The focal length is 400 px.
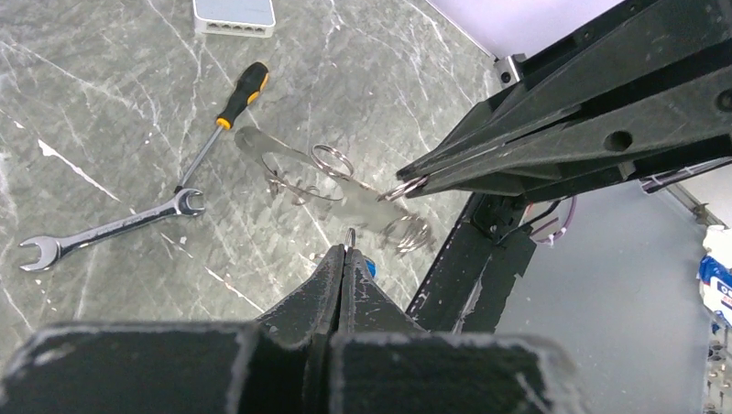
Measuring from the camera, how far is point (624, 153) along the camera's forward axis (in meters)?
0.147

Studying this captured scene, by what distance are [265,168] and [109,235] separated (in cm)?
17.9

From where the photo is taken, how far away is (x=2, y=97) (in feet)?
1.321

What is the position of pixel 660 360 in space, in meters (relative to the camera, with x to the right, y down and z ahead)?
(0.471, 0.245, 0.626)

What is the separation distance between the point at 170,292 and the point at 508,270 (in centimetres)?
43.8

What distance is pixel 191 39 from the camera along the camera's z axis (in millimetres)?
509

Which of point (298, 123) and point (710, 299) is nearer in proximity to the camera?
point (298, 123)

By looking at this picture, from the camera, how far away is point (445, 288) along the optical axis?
0.522 metres

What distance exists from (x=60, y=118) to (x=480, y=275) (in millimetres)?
537

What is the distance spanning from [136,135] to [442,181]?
0.410 metres

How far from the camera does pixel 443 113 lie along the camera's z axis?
634 millimetres

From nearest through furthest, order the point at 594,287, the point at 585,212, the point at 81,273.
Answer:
1. the point at 81,273
2. the point at 594,287
3. the point at 585,212

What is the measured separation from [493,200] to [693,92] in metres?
0.467

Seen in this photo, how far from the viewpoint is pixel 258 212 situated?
46.3 cm

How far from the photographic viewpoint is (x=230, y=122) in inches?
18.64

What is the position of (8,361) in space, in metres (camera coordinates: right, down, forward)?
(-0.308, 0.133, 0.335)

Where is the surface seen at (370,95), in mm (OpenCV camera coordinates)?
(7, -165, 589)

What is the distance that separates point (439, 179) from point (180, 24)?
500mm

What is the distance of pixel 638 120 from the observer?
0.466 ft

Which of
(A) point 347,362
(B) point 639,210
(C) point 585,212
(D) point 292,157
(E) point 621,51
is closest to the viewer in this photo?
(A) point 347,362

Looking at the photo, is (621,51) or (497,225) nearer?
(621,51)

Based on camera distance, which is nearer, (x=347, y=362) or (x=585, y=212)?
(x=347, y=362)

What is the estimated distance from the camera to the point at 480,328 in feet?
1.696
